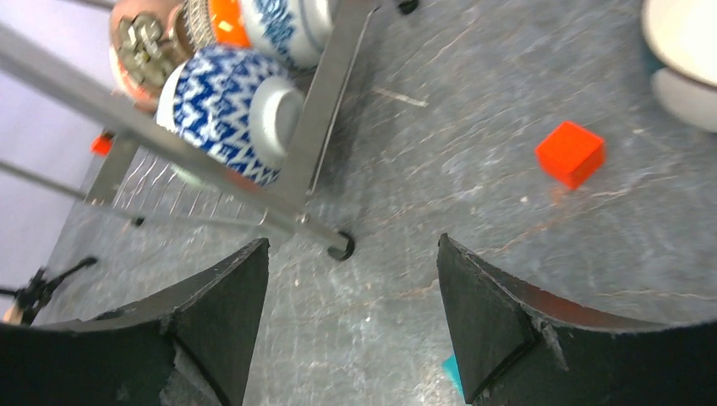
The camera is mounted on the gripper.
Query: Which way is the bowl seen at <230, 107> from the fingertips, left or right, and how far?
Result: Left 8.1 centimetres
Query: I need the approach-axis distance from the fingertips to the bowl seen at <230, 107>.
Result: Roughly 11.8 centimetres
